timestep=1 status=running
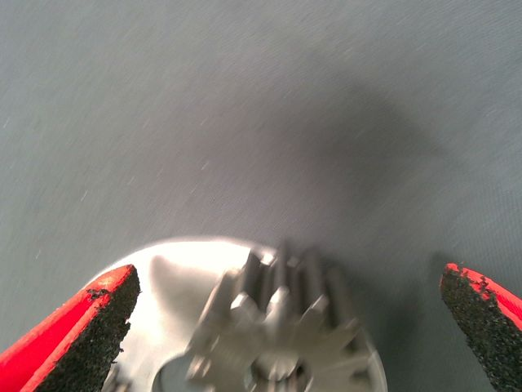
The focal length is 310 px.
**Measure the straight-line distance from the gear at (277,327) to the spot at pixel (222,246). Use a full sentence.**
The vector from the gear at (277,327) to the spot at pixel (222,246) has a length of 4.1 cm.

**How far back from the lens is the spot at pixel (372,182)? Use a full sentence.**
The distance from the camera to the spot at pixel (372,182) is 10.7 cm.

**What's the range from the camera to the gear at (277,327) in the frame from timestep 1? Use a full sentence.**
The z-distance from the camera to the gear at (277,327) in the frame from timestep 1 is 8.1 cm.

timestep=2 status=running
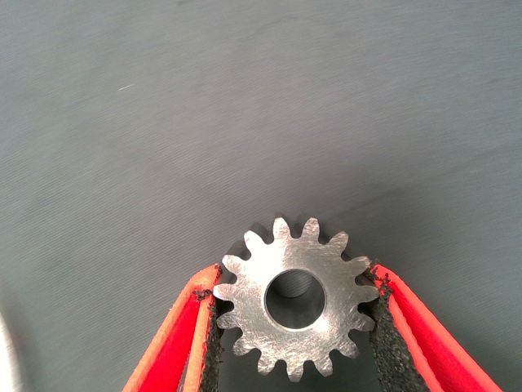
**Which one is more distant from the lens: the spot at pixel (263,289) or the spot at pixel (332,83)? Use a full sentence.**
Ranking the spot at pixel (263,289) and the spot at pixel (332,83) by depth, the farther comes out as the spot at pixel (332,83).

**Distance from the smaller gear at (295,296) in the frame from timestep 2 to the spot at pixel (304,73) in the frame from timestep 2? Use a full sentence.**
A string stretched from the spot at pixel (304,73) in the frame from timestep 2 to the smaller gear at (295,296) in the frame from timestep 2 would measure 7.3 cm.

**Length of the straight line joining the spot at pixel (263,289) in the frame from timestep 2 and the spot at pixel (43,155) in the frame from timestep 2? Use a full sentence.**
distance from the spot at pixel (263,289) in the frame from timestep 2 to the spot at pixel (43,155) in the frame from timestep 2 is roughly 9.7 cm

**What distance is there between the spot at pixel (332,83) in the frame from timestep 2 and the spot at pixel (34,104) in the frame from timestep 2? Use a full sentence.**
The distance from the spot at pixel (332,83) in the frame from timestep 2 to the spot at pixel (34,104) in the frame from timestep 2 is 10.9 cm.

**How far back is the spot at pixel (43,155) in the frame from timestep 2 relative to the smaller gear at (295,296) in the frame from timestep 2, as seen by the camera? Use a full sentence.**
With the smaller gear at (295,296) in the frame from timestep 2 set to zero depth, the spot at pixel (43,155) in the frame from timestep 2 sits at 2.1 cm.

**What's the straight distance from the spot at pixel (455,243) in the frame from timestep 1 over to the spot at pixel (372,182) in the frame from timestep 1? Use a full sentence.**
The distance separating the spot at pixel (455,243) in the frame from timestep 1 and the spot at pixel (372,182) in the frame from timestep 1 is roughly 3.7 cm.

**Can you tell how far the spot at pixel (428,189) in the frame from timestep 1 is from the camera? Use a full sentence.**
The spot at pixel (428,189) in the frame from timestep 1 is at a depth of 10.6 cm.

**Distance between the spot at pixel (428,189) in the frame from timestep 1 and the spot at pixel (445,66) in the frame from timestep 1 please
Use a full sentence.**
The estimated distance from the spot at pixel (445,66) in the frame from timestep 1 to the spot at pixel (428,189) in the frame from timestep 1 is 3.9 cm.

